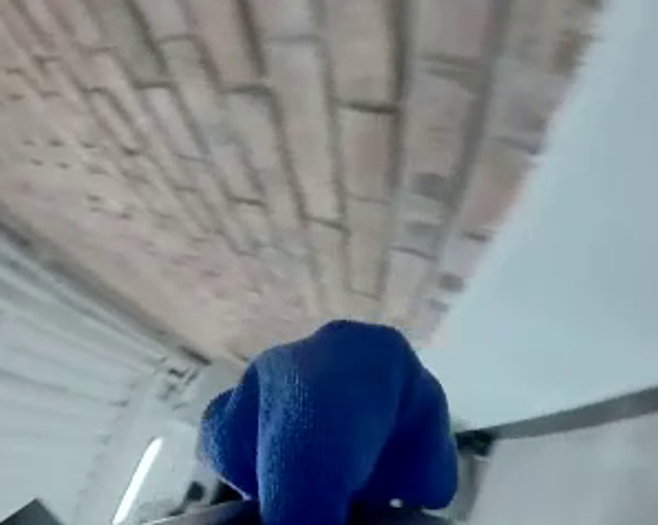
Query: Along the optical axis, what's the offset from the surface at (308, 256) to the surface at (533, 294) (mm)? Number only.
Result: -196
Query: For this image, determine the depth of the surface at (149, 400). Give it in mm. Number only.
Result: 3069
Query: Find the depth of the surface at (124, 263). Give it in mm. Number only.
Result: 1120
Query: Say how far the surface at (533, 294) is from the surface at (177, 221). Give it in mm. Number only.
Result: 605
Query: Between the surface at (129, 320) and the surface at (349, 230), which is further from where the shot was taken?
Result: surface at (129, 320)
